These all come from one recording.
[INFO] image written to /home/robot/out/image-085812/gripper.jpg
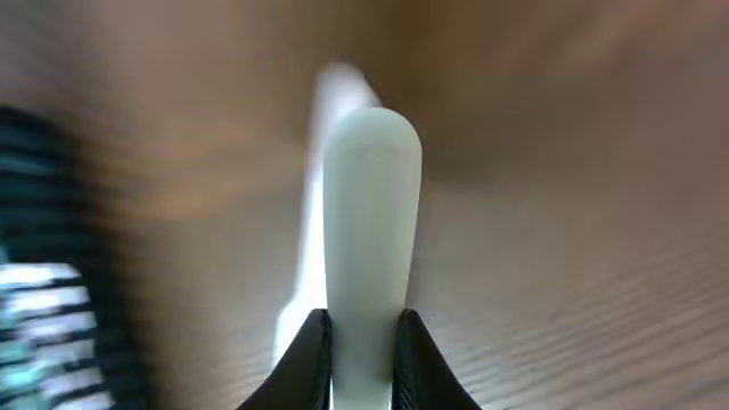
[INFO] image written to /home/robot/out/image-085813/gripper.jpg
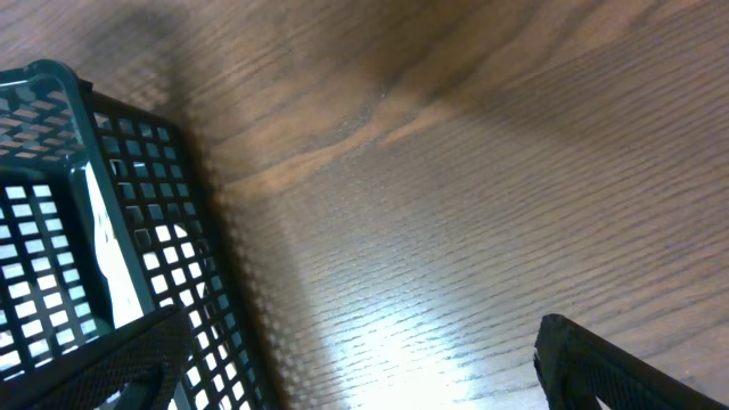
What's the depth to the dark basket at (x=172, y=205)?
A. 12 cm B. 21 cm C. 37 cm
B
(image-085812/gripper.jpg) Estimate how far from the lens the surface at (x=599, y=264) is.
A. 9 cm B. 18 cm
B
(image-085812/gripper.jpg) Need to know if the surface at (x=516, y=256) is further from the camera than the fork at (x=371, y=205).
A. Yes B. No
A
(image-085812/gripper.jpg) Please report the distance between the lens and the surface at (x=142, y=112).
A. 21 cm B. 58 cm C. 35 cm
A
